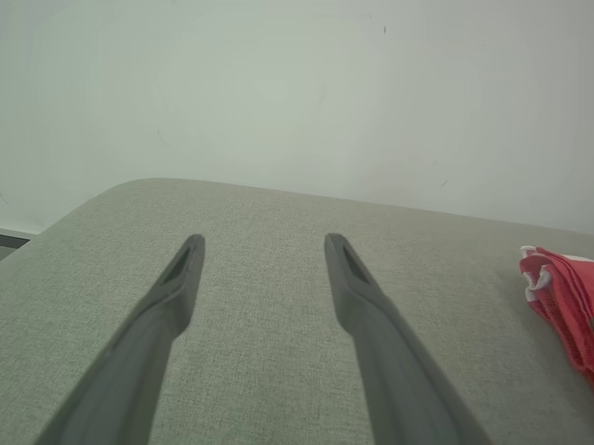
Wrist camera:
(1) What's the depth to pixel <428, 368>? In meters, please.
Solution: 0.063
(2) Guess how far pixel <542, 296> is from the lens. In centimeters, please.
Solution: 28.4
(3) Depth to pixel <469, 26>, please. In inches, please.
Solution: 20.4
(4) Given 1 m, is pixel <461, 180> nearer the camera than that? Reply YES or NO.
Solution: YES
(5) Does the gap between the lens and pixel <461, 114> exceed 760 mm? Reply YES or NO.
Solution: NO
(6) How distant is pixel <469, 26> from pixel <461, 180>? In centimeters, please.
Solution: 26.7
